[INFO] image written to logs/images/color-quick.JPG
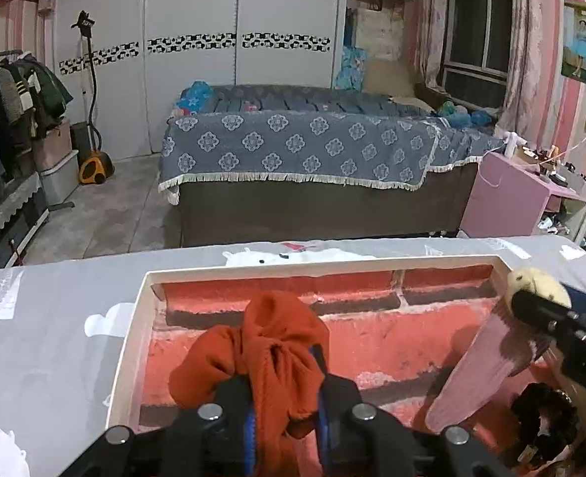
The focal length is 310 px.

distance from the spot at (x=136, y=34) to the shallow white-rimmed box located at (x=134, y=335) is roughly 332.5 cm
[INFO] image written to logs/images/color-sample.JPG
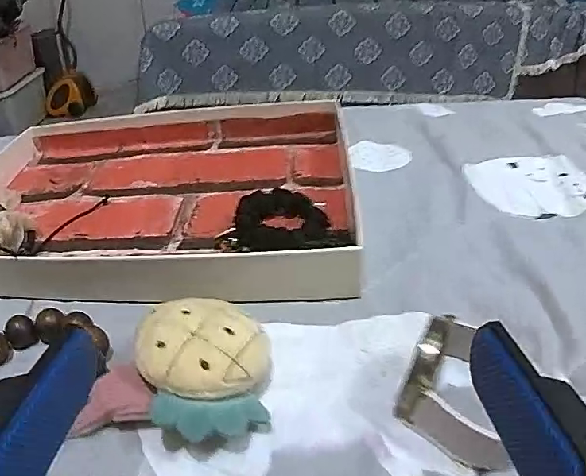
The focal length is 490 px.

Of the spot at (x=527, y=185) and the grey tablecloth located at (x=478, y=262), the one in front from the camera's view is the grey tablecloth located at (x=478, y=262).
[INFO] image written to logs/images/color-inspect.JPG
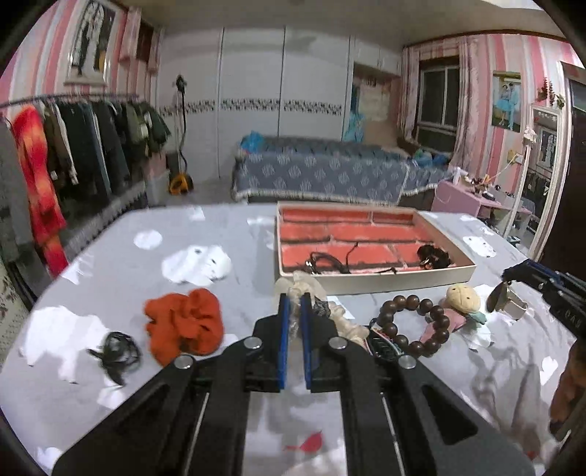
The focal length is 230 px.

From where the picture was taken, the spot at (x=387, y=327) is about 22.3 cm away.
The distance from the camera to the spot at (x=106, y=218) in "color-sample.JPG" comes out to 36.5 cm.
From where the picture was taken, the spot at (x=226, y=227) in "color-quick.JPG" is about 141.0 cm away.
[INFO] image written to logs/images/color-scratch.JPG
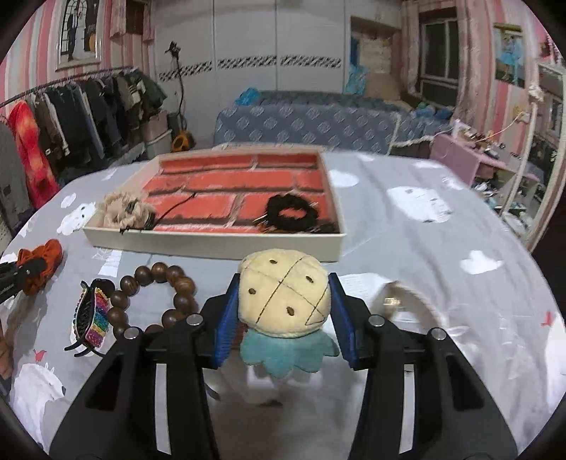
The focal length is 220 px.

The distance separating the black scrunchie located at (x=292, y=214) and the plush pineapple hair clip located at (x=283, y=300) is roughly 16.4 cm.
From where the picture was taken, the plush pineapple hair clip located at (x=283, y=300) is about 10.5 cm away.
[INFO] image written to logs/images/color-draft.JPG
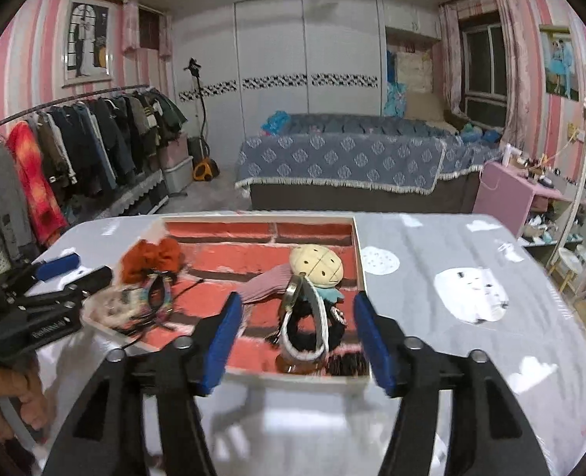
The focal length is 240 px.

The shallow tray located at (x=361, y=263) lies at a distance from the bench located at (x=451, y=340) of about 13.2 cm.
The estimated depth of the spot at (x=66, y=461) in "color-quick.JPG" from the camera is 10.9 cm.
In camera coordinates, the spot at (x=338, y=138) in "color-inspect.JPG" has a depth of 334.5 cm.
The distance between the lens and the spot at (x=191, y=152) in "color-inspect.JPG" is 306.5 cm.
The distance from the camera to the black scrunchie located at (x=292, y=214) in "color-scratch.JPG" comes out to 26.0 cm.
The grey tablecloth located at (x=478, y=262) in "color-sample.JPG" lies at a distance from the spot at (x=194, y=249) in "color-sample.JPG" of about 18.2 cm.
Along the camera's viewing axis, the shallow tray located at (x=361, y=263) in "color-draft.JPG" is 25.4 cm out.
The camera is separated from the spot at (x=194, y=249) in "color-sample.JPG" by 32.3 cm.
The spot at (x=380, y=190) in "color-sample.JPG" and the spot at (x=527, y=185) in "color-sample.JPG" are 11.8 cm apart.
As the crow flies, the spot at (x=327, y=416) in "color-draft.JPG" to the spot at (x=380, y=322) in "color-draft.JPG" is 12.3 cm.
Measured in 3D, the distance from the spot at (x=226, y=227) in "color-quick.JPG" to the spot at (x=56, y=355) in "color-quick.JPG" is 125.2 cm.
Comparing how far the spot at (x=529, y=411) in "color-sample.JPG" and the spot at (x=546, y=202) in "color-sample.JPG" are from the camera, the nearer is the spot at (x=529, y=411) in "color-sample.JPG".
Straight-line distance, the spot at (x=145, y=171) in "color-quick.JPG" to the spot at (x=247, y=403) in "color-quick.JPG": 297.3 cm.
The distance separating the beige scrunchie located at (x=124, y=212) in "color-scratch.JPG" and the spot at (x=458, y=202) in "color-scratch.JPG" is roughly 51.8 cm.
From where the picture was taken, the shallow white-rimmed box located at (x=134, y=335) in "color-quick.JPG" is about 17.4 cm away.
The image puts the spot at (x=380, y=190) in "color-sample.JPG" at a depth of 36.9 cm.
